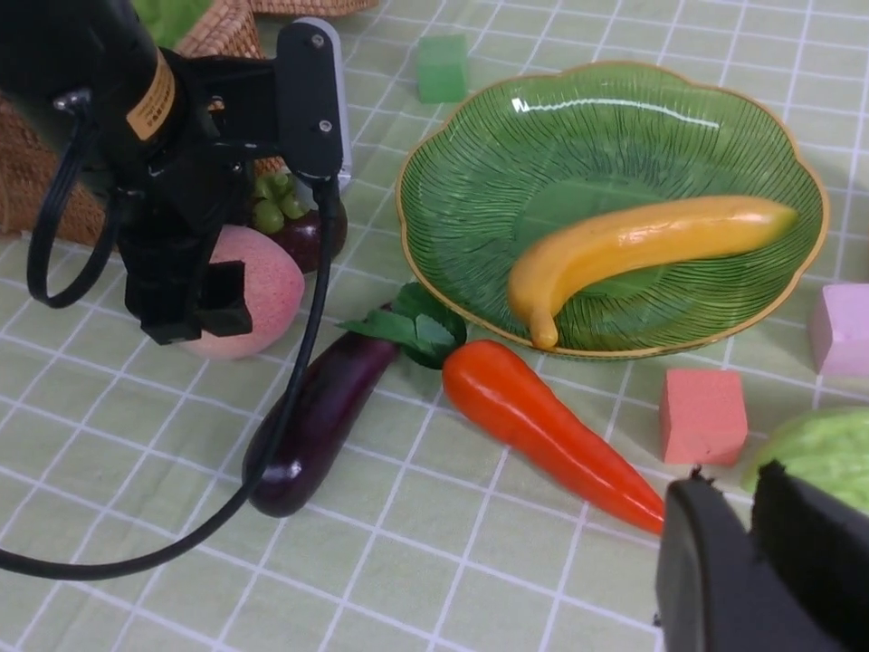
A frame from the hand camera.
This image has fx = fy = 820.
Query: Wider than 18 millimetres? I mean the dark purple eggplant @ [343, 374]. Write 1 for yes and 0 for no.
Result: 1
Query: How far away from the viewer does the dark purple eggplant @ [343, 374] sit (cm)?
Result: 44.7
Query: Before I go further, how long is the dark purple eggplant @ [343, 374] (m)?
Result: 0.112
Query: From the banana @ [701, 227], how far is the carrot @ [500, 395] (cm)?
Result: 15.4
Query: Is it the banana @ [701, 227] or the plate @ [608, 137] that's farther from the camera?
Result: plate
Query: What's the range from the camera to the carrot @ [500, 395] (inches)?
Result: 16.8
